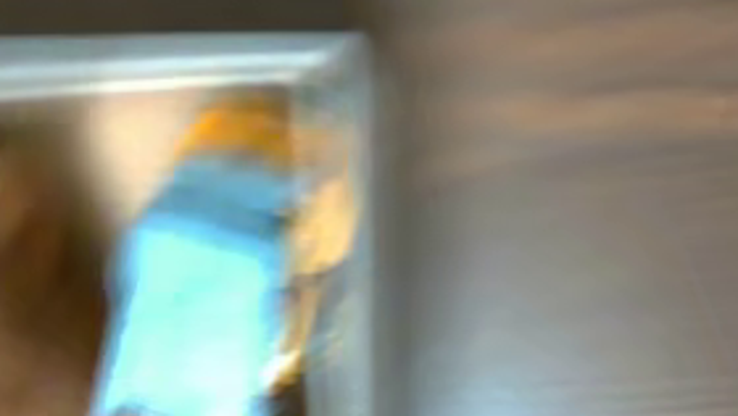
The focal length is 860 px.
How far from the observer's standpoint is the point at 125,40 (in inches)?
12.35

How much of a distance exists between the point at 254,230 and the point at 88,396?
93mm

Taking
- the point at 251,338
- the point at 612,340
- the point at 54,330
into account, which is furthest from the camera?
the point at 612,340

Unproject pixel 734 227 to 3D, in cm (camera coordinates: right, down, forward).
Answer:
(12.2, 0.6, 29.1)

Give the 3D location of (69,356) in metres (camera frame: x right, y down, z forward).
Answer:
(-0.098, 0.049, 0.279)

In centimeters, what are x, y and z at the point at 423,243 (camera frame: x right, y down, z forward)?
(1.9, 1.2, 30.5)

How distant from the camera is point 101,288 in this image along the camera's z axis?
0.314 metres

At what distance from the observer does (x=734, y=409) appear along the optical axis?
294 millimetres

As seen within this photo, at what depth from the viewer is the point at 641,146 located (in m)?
0.293

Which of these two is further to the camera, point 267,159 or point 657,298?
point 657,298

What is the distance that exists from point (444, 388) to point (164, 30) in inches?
6.50

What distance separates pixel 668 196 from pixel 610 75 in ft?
0.149

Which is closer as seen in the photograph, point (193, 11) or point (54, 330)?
point (54, 330)

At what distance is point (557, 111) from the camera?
0.296 m

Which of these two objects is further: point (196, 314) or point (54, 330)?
point (54, 330)

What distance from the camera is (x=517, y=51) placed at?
11.65 inches

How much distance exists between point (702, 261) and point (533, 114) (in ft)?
0.246

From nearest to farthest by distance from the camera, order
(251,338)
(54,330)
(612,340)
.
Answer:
(251,338)
(54,330)
(612,340)

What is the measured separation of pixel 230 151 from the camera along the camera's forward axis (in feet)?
0.834

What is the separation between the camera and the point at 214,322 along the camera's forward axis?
0.780 ft

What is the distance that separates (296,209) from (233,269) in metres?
0.026

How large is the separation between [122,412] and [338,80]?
0.433 feet

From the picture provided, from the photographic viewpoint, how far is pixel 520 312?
30.2 cm
